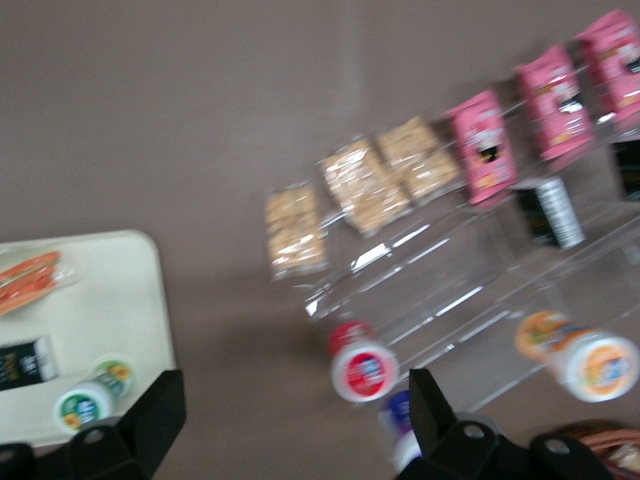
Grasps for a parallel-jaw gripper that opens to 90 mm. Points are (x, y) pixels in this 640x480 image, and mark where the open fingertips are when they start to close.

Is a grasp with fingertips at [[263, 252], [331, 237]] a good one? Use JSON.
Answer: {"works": true}

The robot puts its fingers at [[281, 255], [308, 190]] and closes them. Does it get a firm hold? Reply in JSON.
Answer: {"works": false, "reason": "finger_hits_object"}

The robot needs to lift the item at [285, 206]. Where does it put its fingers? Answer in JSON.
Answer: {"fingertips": [[261, 233], [329, 225]]}

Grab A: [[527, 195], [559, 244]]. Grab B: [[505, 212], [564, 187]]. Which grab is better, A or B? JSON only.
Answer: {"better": "B", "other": "finger_hits_object"}

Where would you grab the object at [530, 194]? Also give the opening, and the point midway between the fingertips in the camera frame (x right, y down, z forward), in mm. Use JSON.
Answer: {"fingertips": [[512, 219], [569, 207]], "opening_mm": 66, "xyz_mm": [237, -29, 418]}

